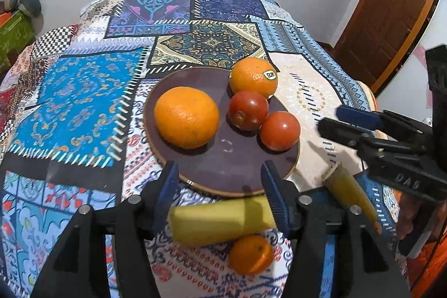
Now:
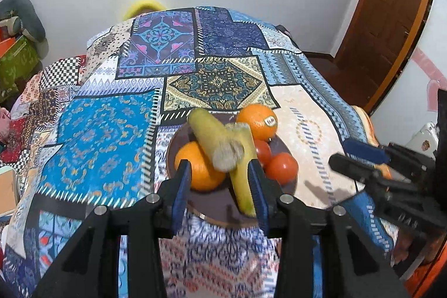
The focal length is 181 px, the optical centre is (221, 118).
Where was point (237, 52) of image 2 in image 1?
[235, 18]
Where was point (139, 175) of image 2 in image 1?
[112, 128]
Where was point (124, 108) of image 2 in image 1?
[108, 64]
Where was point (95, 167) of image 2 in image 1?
[66, 120]
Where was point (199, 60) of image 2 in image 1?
[194, 22]
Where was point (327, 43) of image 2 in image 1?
[326, 33]
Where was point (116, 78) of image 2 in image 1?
[105, 37]
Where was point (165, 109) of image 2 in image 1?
[152, 63]
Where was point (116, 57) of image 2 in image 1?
[107, 17]
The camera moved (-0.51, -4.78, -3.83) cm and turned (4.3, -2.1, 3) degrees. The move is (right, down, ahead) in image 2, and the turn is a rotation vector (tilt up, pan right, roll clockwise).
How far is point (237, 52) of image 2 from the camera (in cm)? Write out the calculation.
Same point in image 1: (235, 18)
Lens distortion: too large to triangulate
Estimated depth: about 46.5 cm
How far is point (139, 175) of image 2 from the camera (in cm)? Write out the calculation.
Same point in image 1: (112, 128)
Lens distortion: too large to triangulate
Estimated depth: about 22.3 cm
